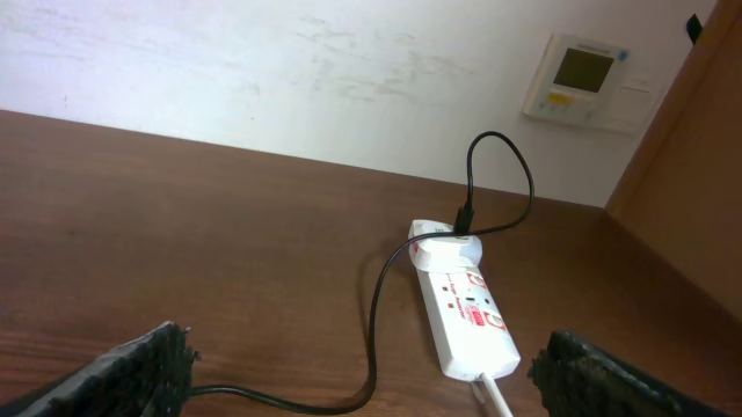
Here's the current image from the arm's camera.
In the left-right direction, the power strip at pixel (475, 346) is displaced from the claw by 9 centimeters to the right.
Moving straight along its axis, the tool tip reaches the level of the power strip at pixel (475, 346) after 16 centimeters.
